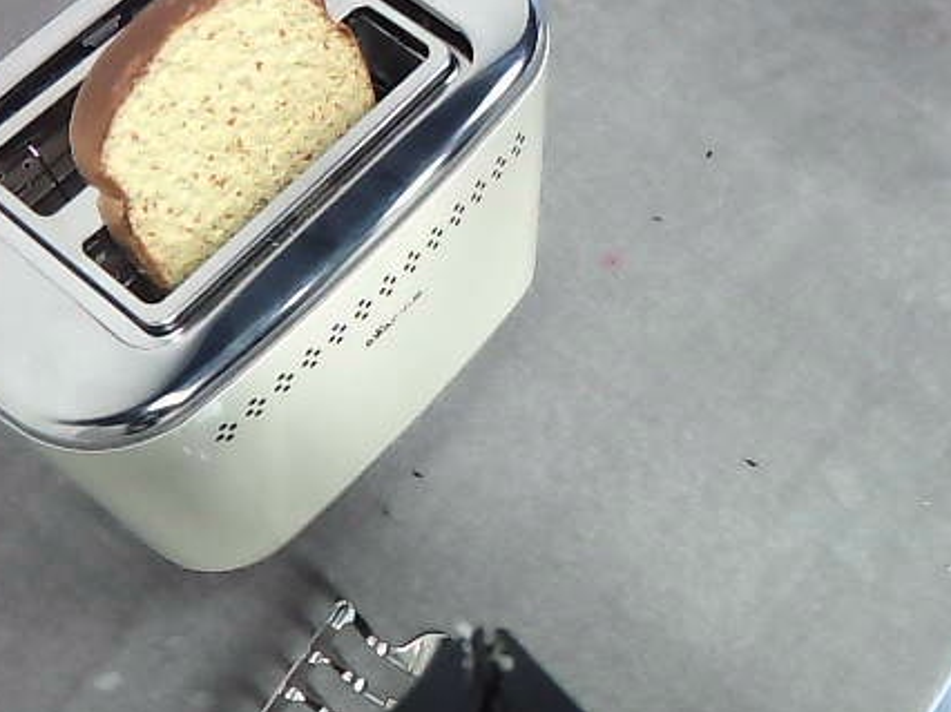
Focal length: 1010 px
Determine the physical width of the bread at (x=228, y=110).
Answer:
About 7.3 cm.
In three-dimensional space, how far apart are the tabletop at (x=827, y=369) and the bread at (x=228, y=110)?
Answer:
About 33.1 cm.
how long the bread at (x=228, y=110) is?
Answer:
About 10.3 cm.
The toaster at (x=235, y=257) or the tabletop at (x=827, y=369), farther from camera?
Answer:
The tabletop.
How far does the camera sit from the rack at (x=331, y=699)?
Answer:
About 46.7 cm.
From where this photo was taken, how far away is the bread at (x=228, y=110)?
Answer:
About 33.6 cm.
